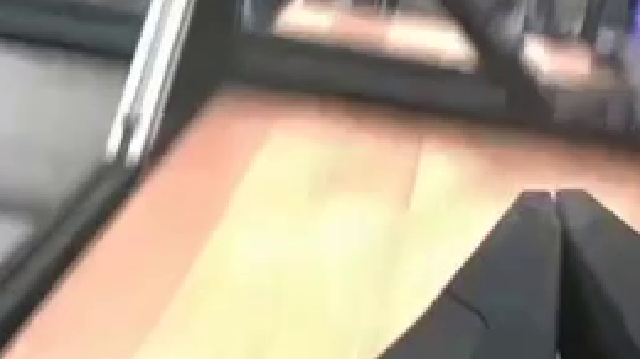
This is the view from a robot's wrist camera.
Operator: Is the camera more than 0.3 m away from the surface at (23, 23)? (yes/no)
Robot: yes
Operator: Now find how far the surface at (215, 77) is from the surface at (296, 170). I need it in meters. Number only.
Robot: 0.109
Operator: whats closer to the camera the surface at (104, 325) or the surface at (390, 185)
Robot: surface at (104, 325)
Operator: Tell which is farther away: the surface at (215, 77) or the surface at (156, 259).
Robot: surface at (215, 77)
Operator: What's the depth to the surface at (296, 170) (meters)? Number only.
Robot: 0.468
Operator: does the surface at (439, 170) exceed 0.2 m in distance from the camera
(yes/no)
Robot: yes
